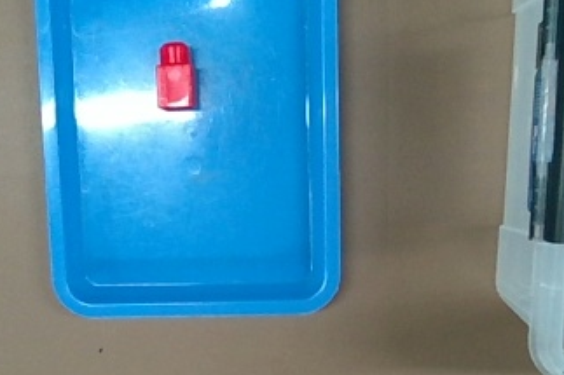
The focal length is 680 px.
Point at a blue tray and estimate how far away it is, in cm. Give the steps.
Pixel: (189, 211)
Edges: (43, 129), (337, 122)
Size in the image = √((337 − 43)² + (129 − 122)²) = 294 px
Actual size ≈ 26.3 cm
Depth = focal length × actual size / size in the image = 680 × 26.3 / 294 = 60.8 cm
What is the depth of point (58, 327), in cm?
66.2
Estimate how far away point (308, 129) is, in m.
0.622
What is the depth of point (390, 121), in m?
0.620
